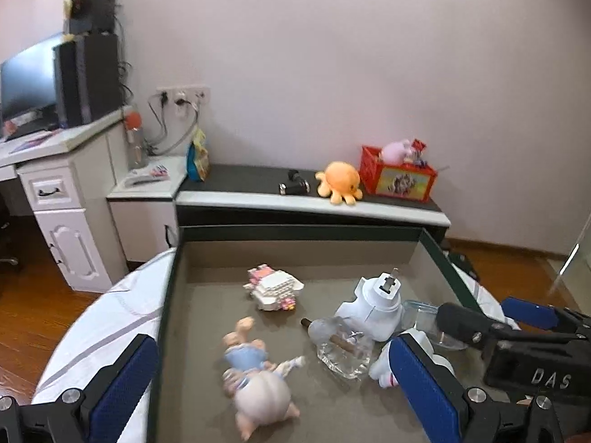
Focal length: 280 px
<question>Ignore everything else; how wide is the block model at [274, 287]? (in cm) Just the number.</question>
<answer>5.1</answer>
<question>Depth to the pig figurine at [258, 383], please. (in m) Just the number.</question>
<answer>0.169</answer>
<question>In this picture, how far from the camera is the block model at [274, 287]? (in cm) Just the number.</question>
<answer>25.2</answer>
